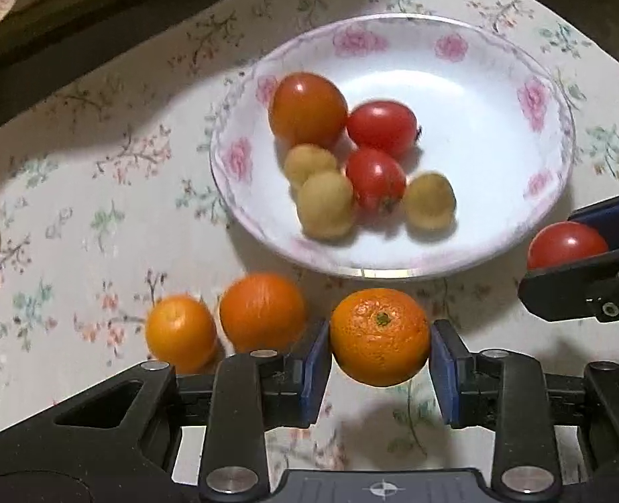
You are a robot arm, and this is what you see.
Find the depth of the mandarin located at (379, 337). Give it in millimeters.
=> That's 147 mm.
Please report the distance between the lens and the spot at pixel (198, 193). Give it in millimeters.
=> Looks like 276 mm.
dist the spot at pixel (115, 28) to the mandarin located at (379, 337)? Give it in millimeters.
=> It comes to 291 mm.
